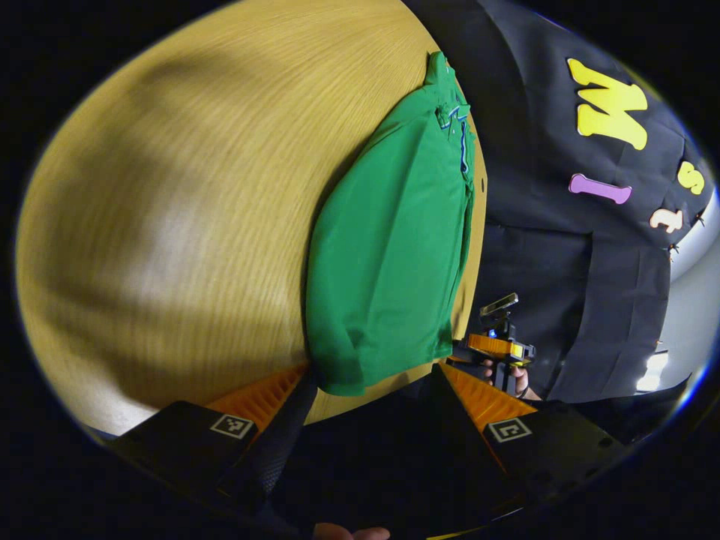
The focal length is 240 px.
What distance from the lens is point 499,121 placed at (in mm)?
483

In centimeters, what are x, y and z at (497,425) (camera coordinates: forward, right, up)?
(6.0, 5.0, -6.6)

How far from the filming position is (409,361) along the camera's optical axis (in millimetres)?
244

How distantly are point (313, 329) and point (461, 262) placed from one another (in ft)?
1.01

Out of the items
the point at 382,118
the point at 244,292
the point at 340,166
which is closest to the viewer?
the point at 244,292

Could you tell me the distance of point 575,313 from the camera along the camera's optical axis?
2.991ft

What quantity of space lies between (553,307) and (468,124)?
3.845 ft

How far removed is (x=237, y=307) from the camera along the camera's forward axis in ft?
0.32

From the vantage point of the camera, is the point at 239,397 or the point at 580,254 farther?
the point at 580,254

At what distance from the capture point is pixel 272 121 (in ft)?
0.29

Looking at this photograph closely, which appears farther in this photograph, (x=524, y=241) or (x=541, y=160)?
(x=524, y=241)

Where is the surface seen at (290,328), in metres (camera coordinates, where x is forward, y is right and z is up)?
(0.124, -0.038, -0.036)

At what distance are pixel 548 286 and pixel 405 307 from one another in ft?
4.05

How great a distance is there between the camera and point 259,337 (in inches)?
4.24

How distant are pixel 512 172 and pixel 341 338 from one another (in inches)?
36.33

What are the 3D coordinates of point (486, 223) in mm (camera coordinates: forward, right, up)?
(1116, 658, 286)

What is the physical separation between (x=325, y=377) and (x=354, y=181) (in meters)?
0.13

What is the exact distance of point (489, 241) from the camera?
1110 mm

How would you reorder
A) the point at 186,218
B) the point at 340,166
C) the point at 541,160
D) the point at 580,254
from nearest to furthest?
the point at 186,218 → the point at 340,166 → the point at 541,160 → the point at 580,254

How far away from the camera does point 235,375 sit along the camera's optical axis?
0.10m

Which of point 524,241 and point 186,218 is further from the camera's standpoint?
point 524,241

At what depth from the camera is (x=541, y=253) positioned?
98.5cm

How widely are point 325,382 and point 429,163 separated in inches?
9.45
